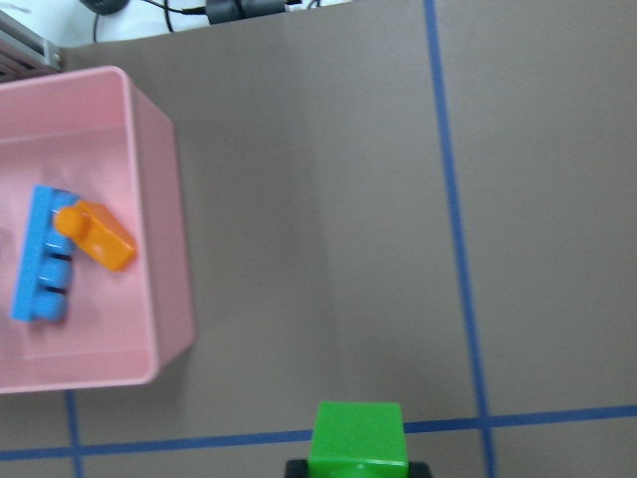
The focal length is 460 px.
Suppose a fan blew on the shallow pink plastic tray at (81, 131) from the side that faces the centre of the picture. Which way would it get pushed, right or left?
left
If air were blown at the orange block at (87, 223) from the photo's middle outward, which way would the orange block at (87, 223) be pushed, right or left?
left
